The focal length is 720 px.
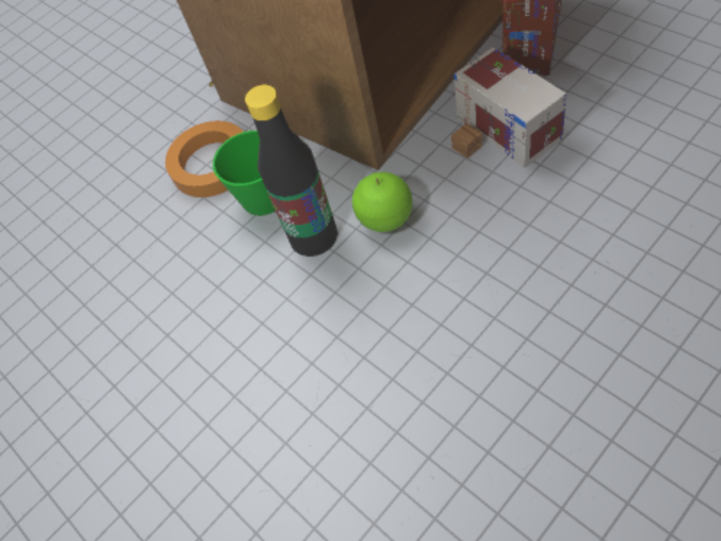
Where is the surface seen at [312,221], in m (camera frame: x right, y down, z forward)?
(-0.053, -0.055, 0.790)

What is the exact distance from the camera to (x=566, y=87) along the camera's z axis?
0.920 meters

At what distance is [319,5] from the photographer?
709 millimetres

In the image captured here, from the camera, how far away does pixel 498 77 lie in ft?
2.762

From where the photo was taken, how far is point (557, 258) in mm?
789

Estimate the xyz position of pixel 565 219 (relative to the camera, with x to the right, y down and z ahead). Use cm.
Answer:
(23.0, -5.7, 81.4)

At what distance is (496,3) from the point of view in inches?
39.65

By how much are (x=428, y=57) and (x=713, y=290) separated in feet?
1.539

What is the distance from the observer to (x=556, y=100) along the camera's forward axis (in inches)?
31.81

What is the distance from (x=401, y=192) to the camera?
31.59 inches

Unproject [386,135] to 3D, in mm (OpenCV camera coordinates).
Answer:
(33, -172, 908)

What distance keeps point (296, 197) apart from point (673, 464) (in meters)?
0.438

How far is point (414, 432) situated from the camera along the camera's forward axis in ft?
2.331

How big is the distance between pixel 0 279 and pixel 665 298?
790 millimetres

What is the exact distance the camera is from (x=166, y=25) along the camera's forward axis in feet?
3.727
